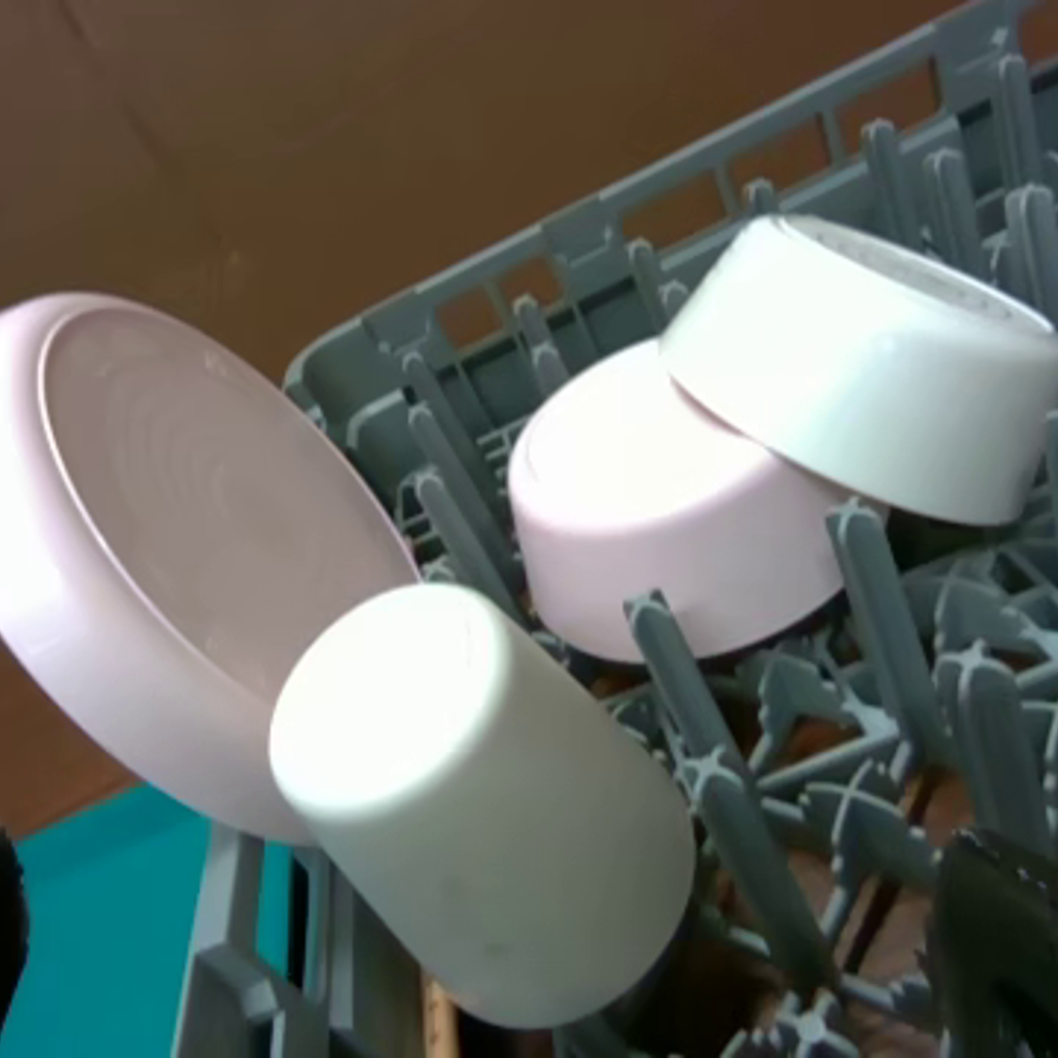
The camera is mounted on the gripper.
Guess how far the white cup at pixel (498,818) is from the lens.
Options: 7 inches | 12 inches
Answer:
7 inches
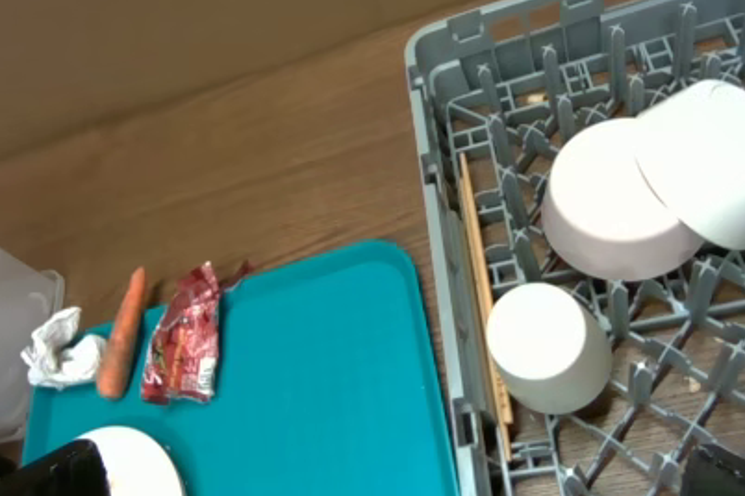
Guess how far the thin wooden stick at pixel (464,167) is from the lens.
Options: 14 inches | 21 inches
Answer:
21 inches
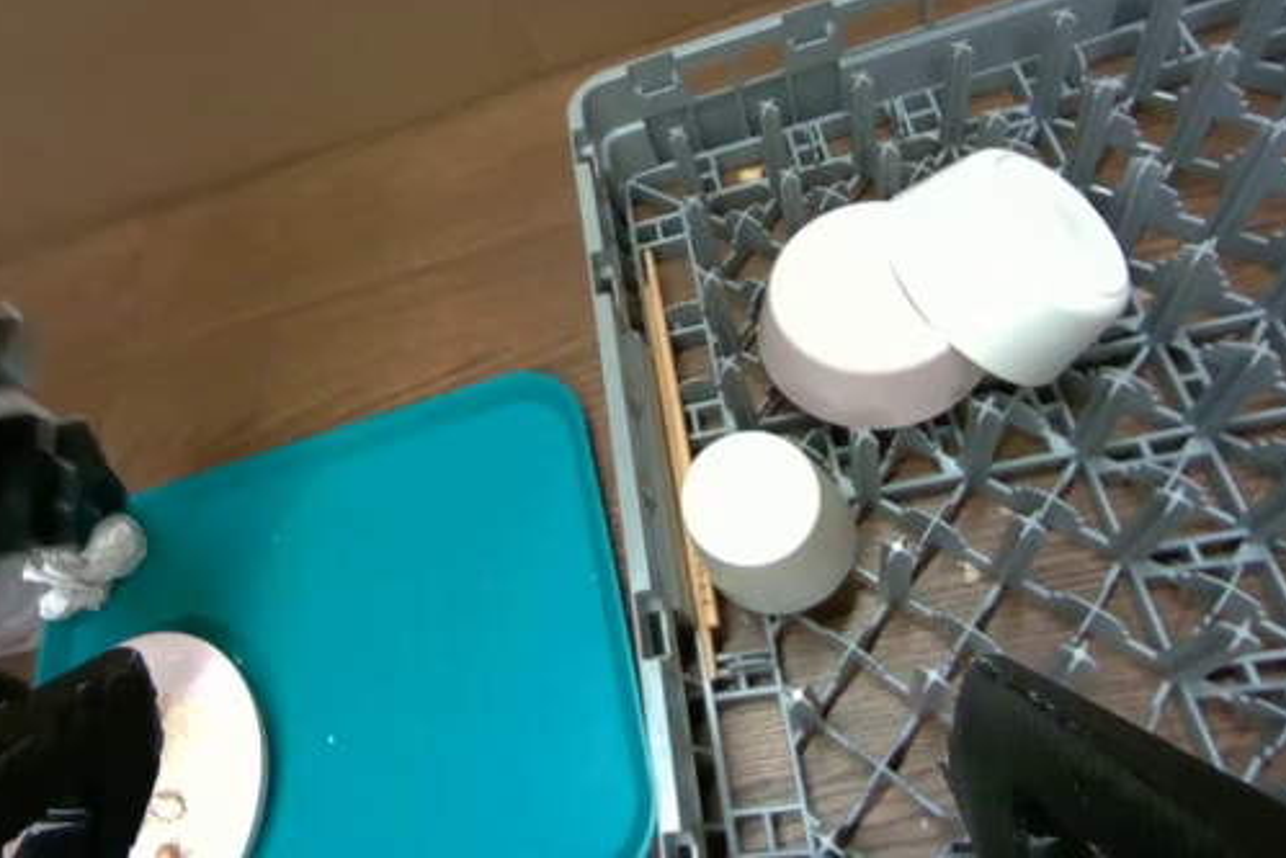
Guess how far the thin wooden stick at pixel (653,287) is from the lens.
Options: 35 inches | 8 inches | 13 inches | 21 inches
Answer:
21 inches
